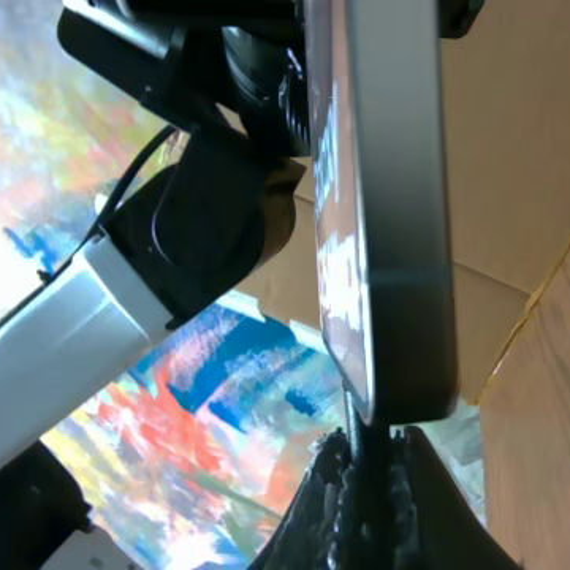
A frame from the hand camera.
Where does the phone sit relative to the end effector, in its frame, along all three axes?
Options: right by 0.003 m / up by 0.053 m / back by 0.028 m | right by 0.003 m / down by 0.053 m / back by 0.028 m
right by 0.003 m / up by 0.053 m / back by 0.028 m
